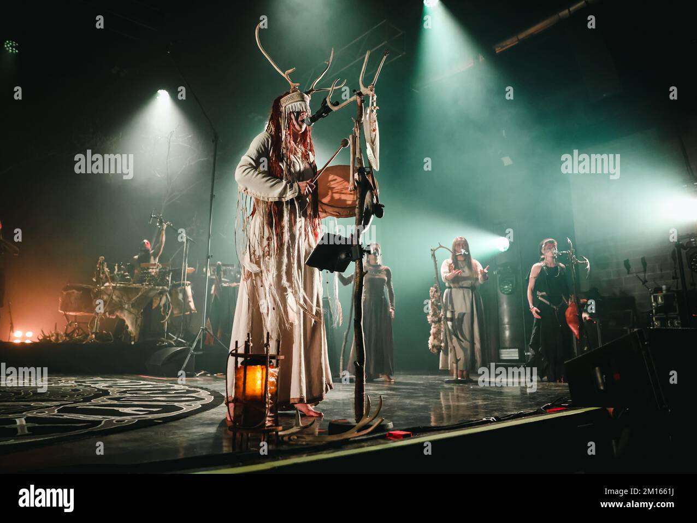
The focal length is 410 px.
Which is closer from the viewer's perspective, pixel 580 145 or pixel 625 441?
pixel 625 441

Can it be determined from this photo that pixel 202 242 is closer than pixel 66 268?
No

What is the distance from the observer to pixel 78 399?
294 centimetres

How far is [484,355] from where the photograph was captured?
6449mm

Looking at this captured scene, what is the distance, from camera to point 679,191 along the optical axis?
6.94 metres

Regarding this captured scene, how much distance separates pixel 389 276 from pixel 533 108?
5.00 m

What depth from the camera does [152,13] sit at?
697 centimetres

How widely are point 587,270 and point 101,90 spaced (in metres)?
9.69

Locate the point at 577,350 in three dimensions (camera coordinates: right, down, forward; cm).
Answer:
(306, 119, 557)

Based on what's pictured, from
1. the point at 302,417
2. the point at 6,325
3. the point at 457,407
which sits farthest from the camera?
the point at 6,325

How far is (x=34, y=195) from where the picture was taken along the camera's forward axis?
7259mm

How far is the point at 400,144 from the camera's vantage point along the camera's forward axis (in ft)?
30.7

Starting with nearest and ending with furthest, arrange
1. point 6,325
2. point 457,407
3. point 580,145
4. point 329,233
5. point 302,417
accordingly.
point 329,233, point 302,417, point 457,407, point 6,325, point 580,145

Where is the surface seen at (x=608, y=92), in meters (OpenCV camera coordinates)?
(4.74, -3.08, 7.56)

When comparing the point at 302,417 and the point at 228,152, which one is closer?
the point at 302,417

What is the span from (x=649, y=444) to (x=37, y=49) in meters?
9.92

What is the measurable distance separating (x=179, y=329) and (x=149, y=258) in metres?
1.62

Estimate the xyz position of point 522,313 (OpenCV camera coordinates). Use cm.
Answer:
(349, 105, 833)

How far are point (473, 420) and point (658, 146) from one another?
7466 mm

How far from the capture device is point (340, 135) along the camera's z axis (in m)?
9.22

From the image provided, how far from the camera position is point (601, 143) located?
7940 millimetres

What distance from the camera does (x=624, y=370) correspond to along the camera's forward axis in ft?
7.81

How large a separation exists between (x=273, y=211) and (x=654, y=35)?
312 inches
